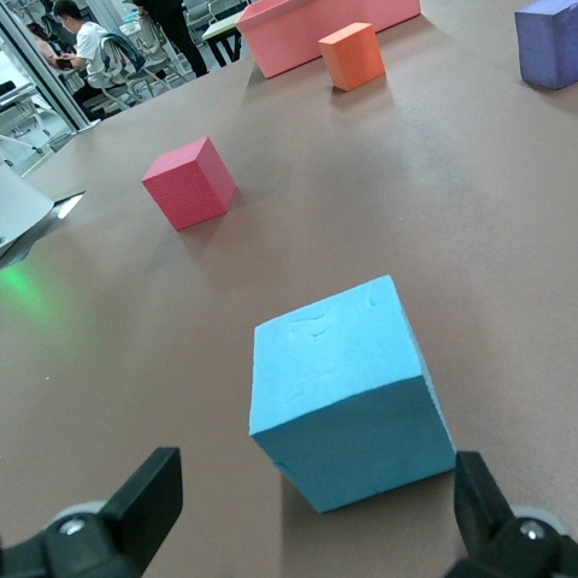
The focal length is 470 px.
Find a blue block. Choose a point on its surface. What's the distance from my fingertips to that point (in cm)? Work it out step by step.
Where the fingertips would meet: pixel (322, 460), depth ≈ 16.4 cm
Blue block: pixel (346, 416), depth ≈ 15.8 cm
Forward = object depth − fingertip depth = 15.8 − 16.4 = -0.6 cm
Right of the fingertips ≈ 0.8 cm
Down from the fingertips ≈ -1.7 cm
Total distance = √(forward² + right² + down²) = √((-0.6)² + 0.8² + (-1.7)²) = 2.0 cm
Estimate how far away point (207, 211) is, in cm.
45.2
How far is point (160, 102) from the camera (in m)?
1.047
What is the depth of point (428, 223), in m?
0.321
